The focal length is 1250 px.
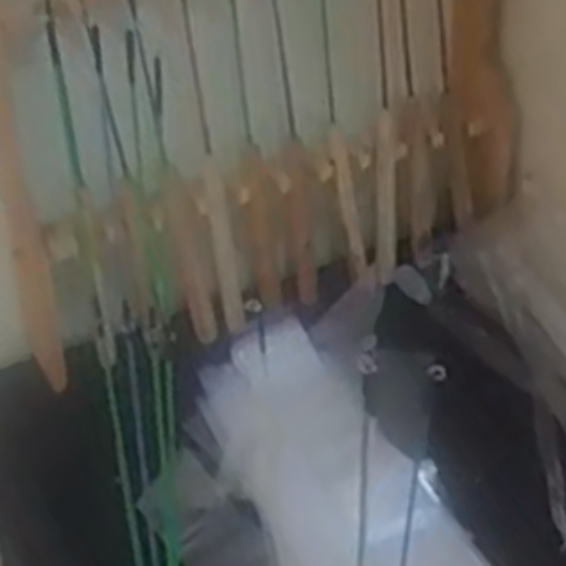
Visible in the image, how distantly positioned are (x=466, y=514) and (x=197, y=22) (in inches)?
18.39

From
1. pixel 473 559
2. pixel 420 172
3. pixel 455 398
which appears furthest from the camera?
pixel 420 172

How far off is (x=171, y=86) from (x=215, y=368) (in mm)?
253

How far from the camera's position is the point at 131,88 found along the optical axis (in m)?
1.081

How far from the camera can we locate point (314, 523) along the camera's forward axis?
0.946m

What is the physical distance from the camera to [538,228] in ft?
3.635

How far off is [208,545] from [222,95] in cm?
41.9

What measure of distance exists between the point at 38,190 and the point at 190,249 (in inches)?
5.69

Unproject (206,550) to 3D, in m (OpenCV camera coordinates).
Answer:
(-0.057, 0.201, 0.938)

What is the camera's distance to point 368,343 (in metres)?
1.108

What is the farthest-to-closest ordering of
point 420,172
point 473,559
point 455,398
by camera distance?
point 420,172, point 455,398, point 473,559

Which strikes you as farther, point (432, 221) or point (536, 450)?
point (432, 221)

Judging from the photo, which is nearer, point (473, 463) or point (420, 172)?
point (473, 463)

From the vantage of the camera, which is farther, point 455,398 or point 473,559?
point 455,398

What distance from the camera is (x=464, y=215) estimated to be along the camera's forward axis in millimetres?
1213

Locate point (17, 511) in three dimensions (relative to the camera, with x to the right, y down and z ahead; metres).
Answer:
(-0.267, 0.230, 1.263)

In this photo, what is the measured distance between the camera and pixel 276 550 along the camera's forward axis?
3.055ft

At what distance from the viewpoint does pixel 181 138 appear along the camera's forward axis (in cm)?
113.8

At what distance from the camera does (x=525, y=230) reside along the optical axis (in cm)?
110.8

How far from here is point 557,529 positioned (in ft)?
3.043

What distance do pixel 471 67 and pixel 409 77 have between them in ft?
0.215

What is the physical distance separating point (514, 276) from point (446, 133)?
0.528ft

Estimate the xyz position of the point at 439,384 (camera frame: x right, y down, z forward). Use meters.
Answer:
(0.137, 0.088, 1.084)
